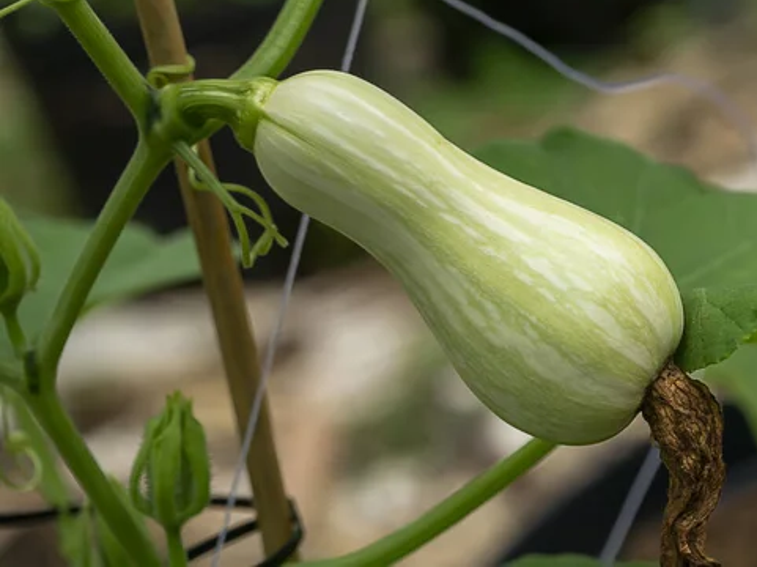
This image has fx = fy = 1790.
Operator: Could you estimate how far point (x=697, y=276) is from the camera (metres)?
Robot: 0.528
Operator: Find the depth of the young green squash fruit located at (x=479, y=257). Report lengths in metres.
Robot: 0.419
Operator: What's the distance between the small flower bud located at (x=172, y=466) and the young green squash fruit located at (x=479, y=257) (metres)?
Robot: 0.113
